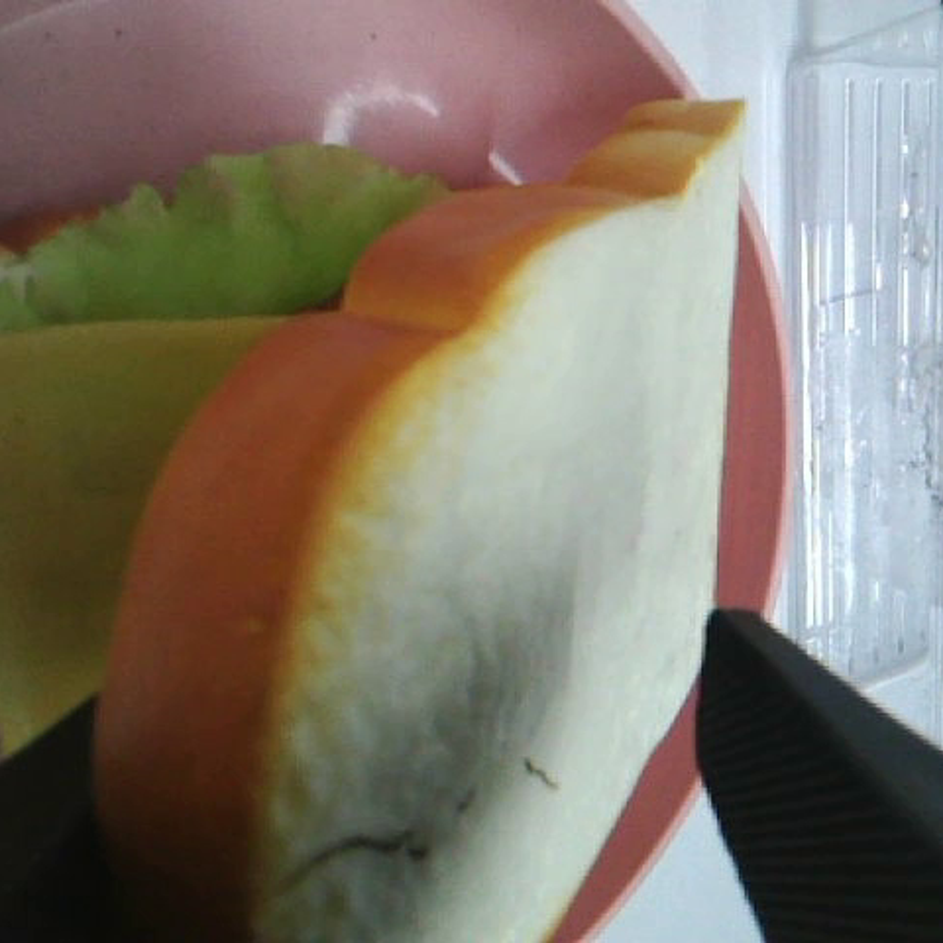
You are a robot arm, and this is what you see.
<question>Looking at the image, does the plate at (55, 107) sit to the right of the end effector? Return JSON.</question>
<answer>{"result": false}</answer>
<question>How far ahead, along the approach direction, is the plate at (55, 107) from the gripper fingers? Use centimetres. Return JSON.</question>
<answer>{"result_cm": 5.2}</answer>
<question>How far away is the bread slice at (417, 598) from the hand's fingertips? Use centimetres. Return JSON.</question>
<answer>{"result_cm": 5.2}</answer>
